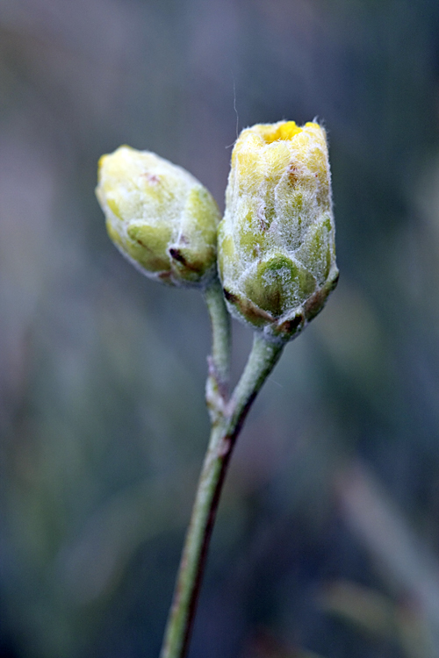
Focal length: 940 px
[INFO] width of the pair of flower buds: 1.4 centimeters
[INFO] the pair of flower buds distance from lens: 5.1 centimeters
